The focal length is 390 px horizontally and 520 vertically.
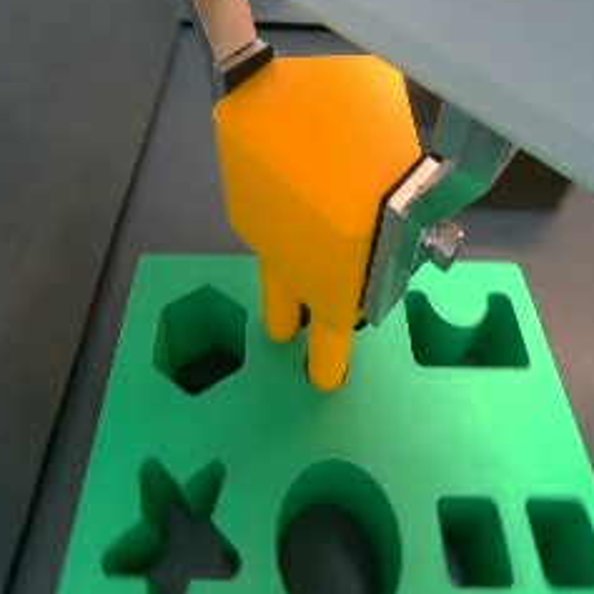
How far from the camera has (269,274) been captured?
0.564 feet

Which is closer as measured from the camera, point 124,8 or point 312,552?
point 312,552

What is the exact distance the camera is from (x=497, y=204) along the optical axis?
0.332 m

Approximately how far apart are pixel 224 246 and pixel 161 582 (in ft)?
0.582

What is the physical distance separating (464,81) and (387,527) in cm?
15.6

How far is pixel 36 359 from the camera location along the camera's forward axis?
8.91 inches

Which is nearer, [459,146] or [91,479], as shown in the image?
[459,146]

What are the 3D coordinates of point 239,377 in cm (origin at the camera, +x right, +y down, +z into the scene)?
(-2.9, 3.0, 19.7)

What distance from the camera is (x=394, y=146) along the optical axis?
5.05 inches

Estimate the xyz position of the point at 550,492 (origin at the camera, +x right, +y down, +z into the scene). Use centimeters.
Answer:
(11.3, 6.6, 17.6)

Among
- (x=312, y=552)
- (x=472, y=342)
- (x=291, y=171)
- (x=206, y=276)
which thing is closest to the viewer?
(x=291, y=171)

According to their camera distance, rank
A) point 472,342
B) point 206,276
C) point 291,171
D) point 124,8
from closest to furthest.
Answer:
point 291,171 < point 206,276 < point 472,342 < point 124,8

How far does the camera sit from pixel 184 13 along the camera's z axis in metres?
0.488

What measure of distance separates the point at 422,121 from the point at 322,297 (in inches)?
11.71

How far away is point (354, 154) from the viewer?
0.125 metres

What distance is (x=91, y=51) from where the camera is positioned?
0.332 m

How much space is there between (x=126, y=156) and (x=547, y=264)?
14.02 inches

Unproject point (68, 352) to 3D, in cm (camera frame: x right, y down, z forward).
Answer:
(-14.7, 2.7, 24.6)

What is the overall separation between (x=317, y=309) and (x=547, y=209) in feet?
0.944

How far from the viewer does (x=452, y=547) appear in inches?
7.94

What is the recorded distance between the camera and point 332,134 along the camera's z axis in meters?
0.129

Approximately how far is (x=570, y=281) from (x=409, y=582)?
0.238 meters

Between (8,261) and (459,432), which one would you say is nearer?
(459,432)
